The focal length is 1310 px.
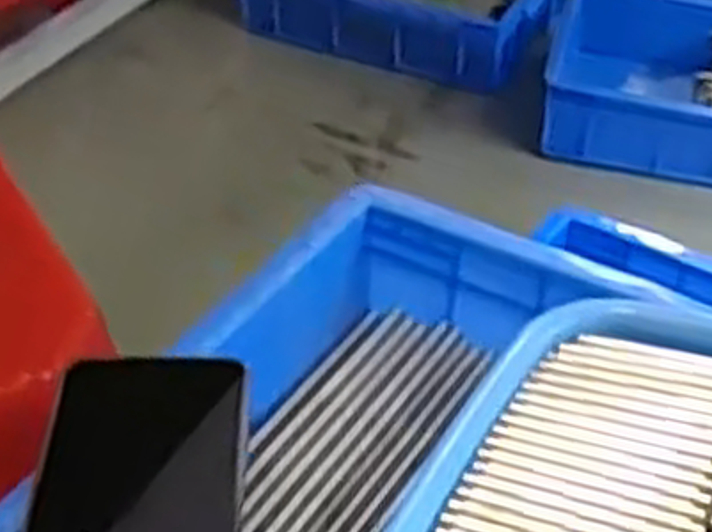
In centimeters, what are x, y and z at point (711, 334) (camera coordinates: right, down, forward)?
(15.8, 3.0, 57.1)

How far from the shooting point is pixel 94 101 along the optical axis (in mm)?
1618

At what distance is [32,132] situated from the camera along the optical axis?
156.4cm

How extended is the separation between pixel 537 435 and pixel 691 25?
1308 mm

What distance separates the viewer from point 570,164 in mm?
1631

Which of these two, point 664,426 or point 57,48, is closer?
point 664,426

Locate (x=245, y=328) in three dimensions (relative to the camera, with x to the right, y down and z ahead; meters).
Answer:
(-0.049, 0.028, 0.589)

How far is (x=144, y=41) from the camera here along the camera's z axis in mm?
1733

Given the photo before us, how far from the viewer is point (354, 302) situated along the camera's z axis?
668mm

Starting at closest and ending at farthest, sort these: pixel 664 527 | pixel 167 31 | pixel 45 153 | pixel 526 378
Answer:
pixel 664 527, pixel 526 378, pixel 45 153, pixel 167 31

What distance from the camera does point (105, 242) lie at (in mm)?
1566

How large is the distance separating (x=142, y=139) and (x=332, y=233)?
1.005 m

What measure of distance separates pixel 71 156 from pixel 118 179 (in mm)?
58

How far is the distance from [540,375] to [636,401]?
0.044 m

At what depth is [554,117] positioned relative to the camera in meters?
1.600

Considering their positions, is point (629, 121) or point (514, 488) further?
point (629, 121)

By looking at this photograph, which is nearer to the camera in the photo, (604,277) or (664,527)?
(664,527)

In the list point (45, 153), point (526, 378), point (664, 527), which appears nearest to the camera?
point (664, 527)

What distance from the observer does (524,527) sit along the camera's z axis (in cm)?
50.0

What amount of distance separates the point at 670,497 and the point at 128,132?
1.186 meters

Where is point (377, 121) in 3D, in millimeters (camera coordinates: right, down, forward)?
(28, -188, 1703)

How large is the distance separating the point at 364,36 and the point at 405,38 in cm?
6.0

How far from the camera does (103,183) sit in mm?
1568
